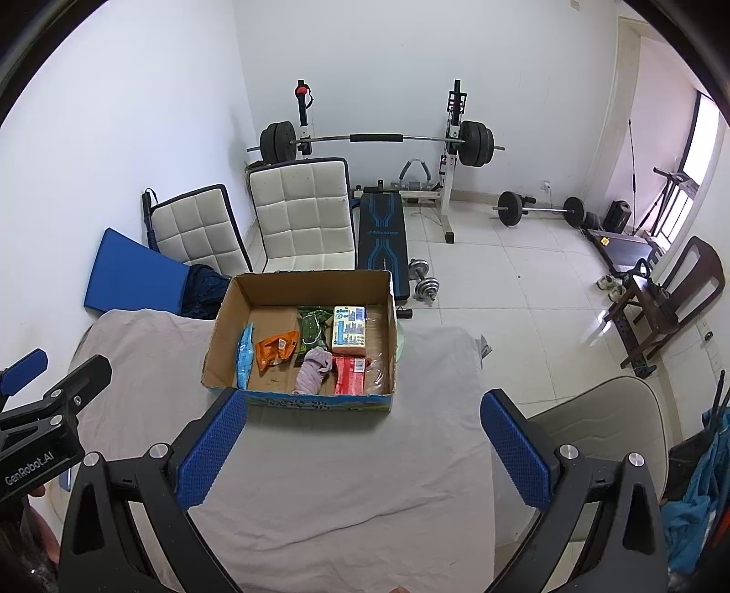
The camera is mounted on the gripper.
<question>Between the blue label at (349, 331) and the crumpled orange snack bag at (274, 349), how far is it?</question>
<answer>6.2 inches</answer>
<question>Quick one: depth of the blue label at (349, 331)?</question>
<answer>21.2 inches</answer>
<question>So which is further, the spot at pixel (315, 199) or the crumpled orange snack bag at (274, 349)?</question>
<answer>the spot at pixel (315, 199)</answer>
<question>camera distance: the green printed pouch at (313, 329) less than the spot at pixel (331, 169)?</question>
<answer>yes</answer>
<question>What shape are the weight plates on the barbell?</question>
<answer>Round, like discs</answer>
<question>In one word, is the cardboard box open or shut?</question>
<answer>Open</answer>
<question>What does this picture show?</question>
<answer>A gripper's view of a cardboard box holding colourful packets and a bunched cloth on a cloth-covered surface, in a white room with weights and chairs behind.</answer>
